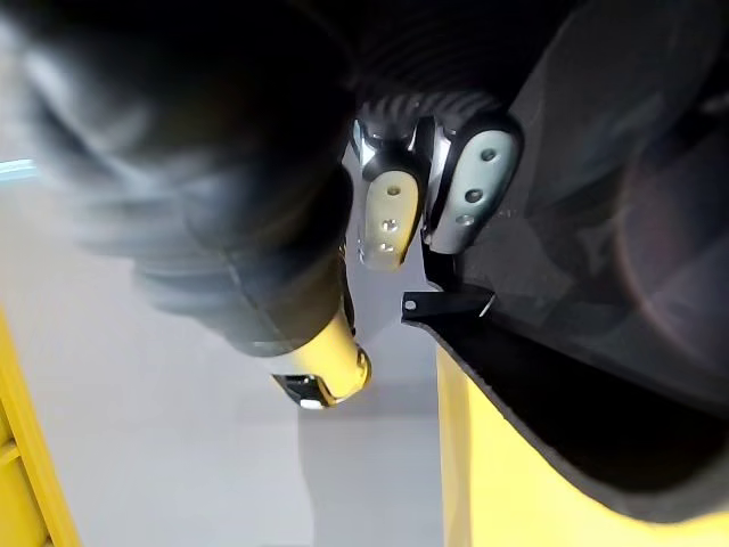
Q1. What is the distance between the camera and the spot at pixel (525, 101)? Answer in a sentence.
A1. The camera sees the spot at pixel (525, 101) at a depth of 14.6 centimetres.

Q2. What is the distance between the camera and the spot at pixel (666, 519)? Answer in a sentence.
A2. The camera sees the spot at pixel (666, 519) at a depth of 4.5 centimetres.

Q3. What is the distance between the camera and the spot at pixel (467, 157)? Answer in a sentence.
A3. The camera sees the spot at pixel (467, 157) at a depth of 8.3 centimetres.

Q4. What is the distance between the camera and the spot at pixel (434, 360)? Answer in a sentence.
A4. The camera sees the spot at pixel (434, 360) at a depth of 75.3 centimetres.

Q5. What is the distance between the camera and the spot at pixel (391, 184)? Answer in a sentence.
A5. The camera sees the spot at pixel (391, 184) at a depth of 9.3 centimetres.

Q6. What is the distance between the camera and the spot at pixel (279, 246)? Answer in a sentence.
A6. The camera sees the spot at pixel (279, 246) at a depth of 7.1 centimetres.

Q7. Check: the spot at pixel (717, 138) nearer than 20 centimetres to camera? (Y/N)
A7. Y

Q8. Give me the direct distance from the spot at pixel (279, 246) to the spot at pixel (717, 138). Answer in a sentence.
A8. The spot at pixel (279, 246) and the spot at pixel (717, 138) sit about 9.3 centimetres from each other.

